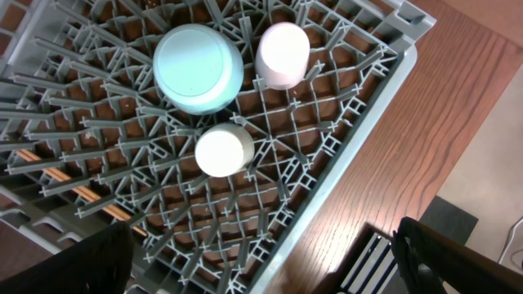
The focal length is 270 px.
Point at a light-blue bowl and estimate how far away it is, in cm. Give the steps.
Location: (197, 60)
Endpoints: (165, 35), (231, 101)
Size in pixels = sqrt((231 - 165)**2 + (101 - 35)**2) = 93 px
Actual size ~ 11.3 cm
Depth = focal length * actual size / size in pixels = 270 * 11.3 / 93 = 32.8 cm
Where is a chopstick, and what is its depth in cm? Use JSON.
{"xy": [24, 153], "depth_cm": 41.5}
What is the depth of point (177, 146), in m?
0.415
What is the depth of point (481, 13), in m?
0.393
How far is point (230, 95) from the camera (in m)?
0.356
